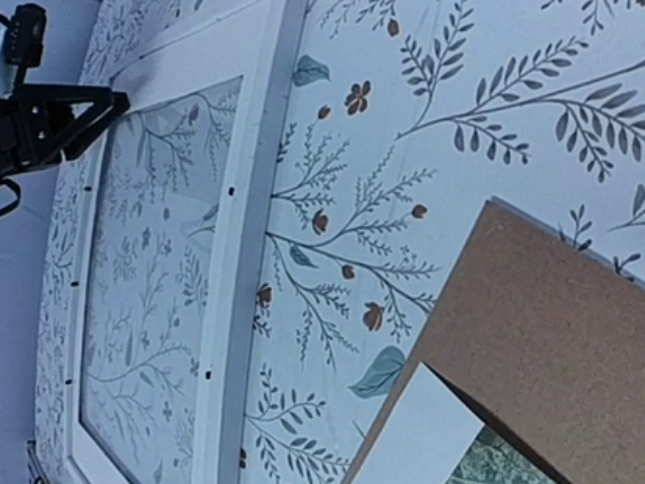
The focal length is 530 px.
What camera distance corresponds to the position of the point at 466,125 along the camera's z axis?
194 mm

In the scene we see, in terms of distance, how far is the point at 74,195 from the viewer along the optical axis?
61.3 cm

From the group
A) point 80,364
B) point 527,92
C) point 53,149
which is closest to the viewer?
point 527,92

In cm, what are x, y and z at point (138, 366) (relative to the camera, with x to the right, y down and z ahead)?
(-14.7, 9.5, 39.6)

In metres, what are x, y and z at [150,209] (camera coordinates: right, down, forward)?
(-0.136, -0.026, 0.407)

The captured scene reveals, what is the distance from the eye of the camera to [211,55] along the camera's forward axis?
35.7cm

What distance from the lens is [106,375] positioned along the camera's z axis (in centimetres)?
45.3

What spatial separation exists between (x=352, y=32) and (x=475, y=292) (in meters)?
0.148

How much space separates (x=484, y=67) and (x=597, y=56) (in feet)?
0.151

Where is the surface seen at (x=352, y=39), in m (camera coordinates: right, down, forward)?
(0.013, -0.100, 0.251)

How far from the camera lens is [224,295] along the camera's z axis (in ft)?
0.912

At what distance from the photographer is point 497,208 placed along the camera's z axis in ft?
0.580

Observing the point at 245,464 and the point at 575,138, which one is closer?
the point at 575,138

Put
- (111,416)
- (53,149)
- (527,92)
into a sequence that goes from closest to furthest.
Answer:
(527,92)
(53,149)
(111,416)

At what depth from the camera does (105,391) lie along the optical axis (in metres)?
0.453

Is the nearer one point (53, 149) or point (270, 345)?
point (270, 345)

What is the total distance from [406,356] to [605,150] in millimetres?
106

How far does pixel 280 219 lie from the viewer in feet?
0.896

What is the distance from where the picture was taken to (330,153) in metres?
0.251

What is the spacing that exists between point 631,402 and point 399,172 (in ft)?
0.416

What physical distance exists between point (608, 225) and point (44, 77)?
80.9 cm

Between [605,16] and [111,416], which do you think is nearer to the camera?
[605,16]

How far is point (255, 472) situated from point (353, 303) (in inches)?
4.59
